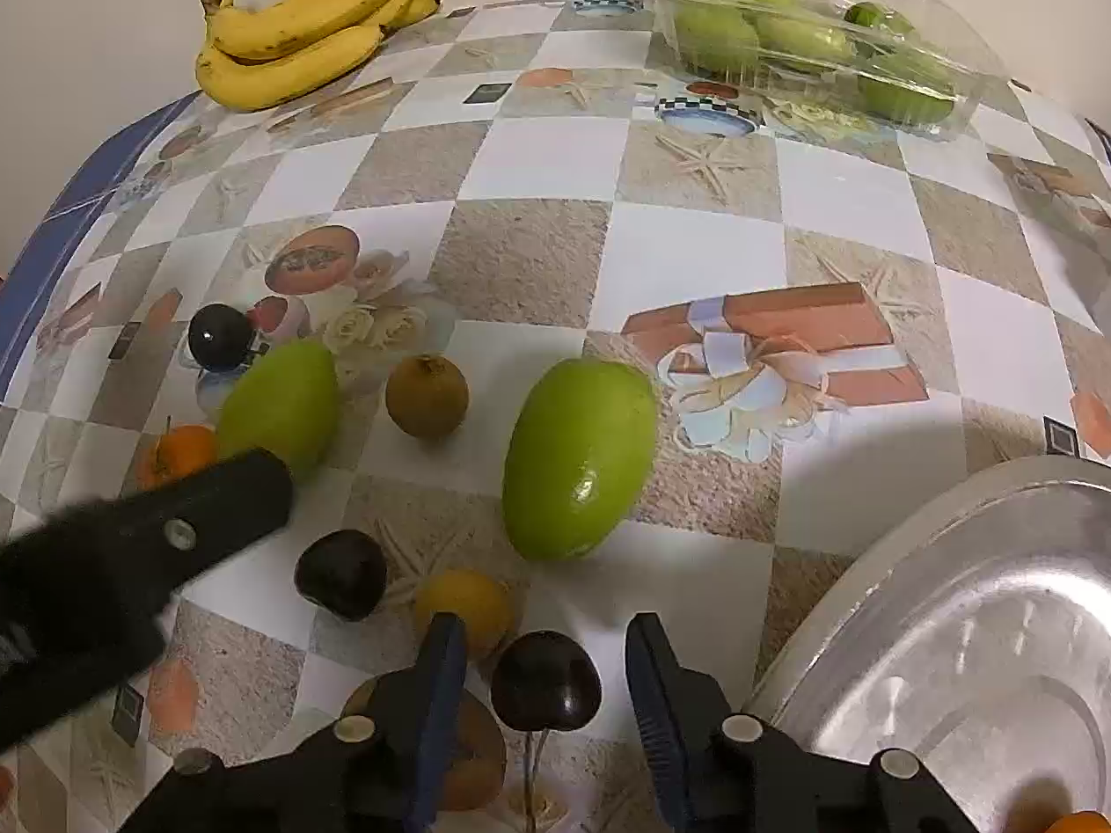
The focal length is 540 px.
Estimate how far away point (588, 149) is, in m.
0.20
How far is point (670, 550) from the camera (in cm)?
14.5
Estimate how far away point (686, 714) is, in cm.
8.4
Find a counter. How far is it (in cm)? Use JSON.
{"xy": [702, 256], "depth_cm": 17.1}
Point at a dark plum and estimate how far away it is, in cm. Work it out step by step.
Position in the image: (545, 680)
Endpoints: (491, 683), (600, 680)
Apparent size = sqrt((600 - 491)**2 + (683 - 680)**2) = 109 px
Physical size ~ 2.6 cm
Depth = focal length * physical size / apparent size = 540 * 2.6 / 109 = 12.9 cm
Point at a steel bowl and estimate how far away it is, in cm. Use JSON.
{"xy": [983, 555], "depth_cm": 11.1}
